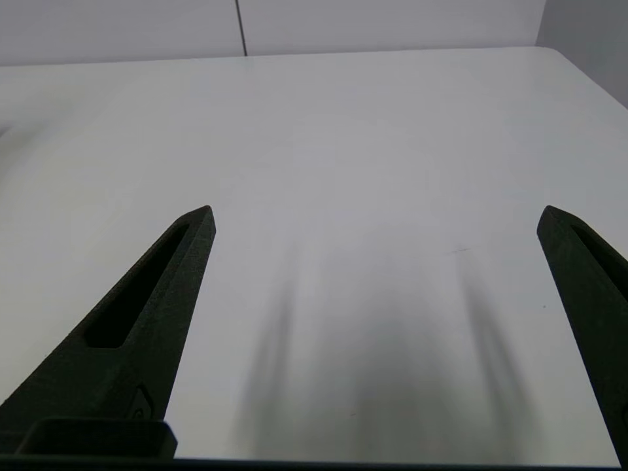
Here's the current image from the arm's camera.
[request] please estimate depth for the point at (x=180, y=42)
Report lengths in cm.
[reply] Around 59.9 centimeters.
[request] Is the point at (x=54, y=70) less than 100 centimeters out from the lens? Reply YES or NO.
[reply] YES
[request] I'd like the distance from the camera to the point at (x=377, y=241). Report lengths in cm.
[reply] Looks like 26.0 centimeters.
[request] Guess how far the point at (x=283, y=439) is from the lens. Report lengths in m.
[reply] Estimated at 0.166 meters.
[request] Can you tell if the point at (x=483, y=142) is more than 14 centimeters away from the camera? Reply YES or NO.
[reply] YES
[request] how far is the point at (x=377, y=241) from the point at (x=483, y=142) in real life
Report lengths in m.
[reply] Close to 0.168 meters.
